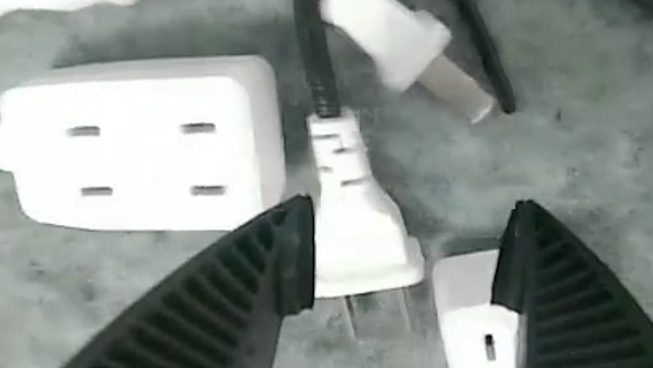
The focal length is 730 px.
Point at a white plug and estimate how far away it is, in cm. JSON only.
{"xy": [360, 221], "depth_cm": 15.7}
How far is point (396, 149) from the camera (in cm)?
16.0
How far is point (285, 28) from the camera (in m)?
0.153
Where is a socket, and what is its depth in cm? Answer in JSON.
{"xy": [141, 141], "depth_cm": 14.2}
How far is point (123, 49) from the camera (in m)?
0.154
